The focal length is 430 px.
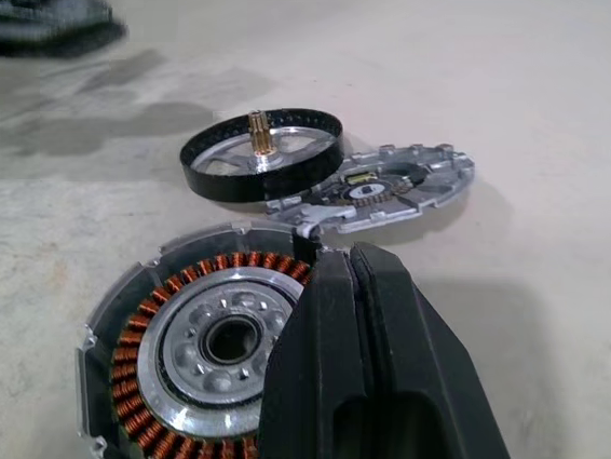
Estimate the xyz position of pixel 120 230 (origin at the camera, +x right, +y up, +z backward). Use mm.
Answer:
(-78, -1, -181)

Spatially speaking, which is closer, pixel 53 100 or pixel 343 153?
pixel 343 153

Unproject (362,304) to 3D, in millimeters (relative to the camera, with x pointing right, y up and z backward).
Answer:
(10, -13, -73)

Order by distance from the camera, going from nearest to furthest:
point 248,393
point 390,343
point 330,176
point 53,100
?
point 390,343 < point 248,393 < point 330,176 < point 53,100

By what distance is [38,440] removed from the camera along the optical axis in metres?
0.122

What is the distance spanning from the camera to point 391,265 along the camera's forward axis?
3.09 inches

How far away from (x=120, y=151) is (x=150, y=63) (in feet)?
0.416

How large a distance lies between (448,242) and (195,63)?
24.2cm

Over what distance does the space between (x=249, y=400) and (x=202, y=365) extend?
0.016 m

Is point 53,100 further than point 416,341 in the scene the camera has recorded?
Yes

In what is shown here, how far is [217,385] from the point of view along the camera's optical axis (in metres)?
0.110

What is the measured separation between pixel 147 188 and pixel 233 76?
0.128 m

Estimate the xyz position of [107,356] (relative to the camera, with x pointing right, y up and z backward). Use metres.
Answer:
(-0.056, -0.036, -0.120)

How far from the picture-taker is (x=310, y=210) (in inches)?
5.95

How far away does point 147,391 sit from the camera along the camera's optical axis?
0.355 feet

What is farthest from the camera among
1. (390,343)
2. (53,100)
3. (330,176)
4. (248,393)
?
(53,100)

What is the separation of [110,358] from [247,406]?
1.72 inches

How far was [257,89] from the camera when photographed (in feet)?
0.900

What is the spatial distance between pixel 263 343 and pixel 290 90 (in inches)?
7.48

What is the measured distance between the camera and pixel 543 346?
12.2cm

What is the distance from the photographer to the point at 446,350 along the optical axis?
6.4 cm

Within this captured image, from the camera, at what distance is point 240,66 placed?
30.2 centimetres

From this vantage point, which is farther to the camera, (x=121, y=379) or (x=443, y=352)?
(x=121, y=379)
